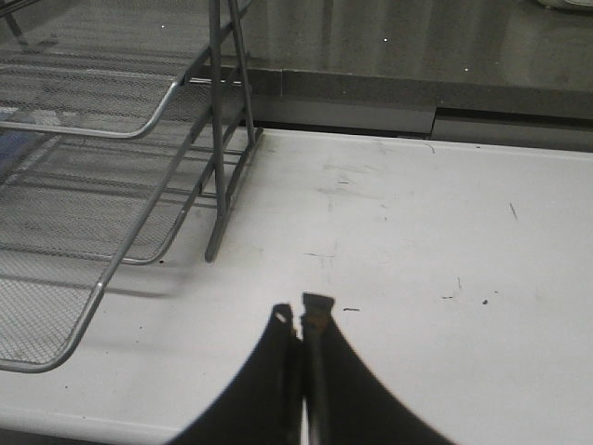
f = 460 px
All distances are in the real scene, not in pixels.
Query: What's the length of the vector from point 592,132 to point 114,112? Answer in a sentence.
Result: I'd say 25.0 inches.
Query: Estimate the distance between the camera and point 353,209. Answer in a sentence.
Result: Its depth is about 22.0 inches.
Query: What's the distance to point 371,146 from the camera position? Tell me briefly.
Result: 26.7 inches or so.
Query: distance point 371,146 and point 136,402
Tell me briefly.
Result: Close to 18.5 inches.
